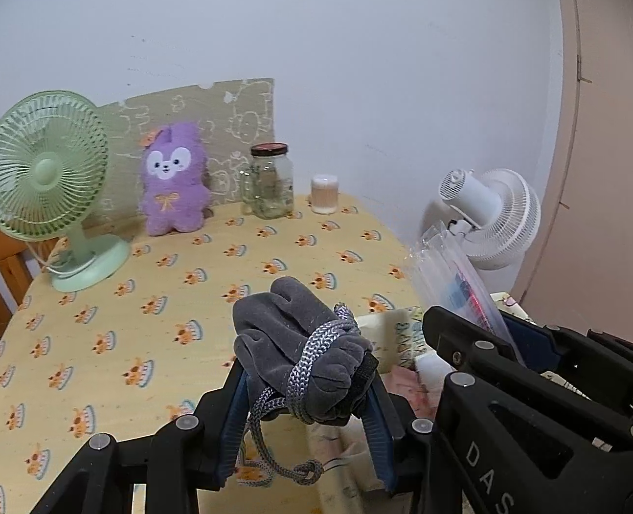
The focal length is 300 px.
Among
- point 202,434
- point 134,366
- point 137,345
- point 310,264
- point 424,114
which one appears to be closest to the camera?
point 202,434

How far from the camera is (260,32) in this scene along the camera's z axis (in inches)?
19.20

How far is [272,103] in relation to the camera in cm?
57.9

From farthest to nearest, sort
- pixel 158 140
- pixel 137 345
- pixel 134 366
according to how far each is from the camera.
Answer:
1. pixel 158 140
2. pixel 137 345
3. pixel 134 366

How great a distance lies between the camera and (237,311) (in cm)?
11.4

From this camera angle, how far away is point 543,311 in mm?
985

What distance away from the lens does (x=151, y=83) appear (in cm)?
46.8

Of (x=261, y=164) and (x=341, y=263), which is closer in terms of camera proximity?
(x=341, y=263)

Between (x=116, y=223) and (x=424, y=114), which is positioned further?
(x=424, y=114)

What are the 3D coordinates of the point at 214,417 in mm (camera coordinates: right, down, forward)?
(-28, 44, 72)

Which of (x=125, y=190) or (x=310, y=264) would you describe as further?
(x=125, y=190)

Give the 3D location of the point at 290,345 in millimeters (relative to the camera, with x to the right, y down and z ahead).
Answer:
(-9, 30, 99)

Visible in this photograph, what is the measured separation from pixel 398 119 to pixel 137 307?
2.271 feet

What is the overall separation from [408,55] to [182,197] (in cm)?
61.7

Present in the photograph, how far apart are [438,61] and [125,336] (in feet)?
2.893

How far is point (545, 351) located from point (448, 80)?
809 mm

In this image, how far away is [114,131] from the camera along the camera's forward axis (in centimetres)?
48.5

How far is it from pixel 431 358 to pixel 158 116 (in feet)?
2.056

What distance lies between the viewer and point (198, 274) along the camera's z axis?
1.376 ft

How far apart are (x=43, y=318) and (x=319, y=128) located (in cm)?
65.5

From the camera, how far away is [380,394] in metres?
0.085

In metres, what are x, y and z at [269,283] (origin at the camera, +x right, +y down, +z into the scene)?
(-0.064, 0.036, 0.404)

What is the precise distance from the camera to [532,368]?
9.6 cm
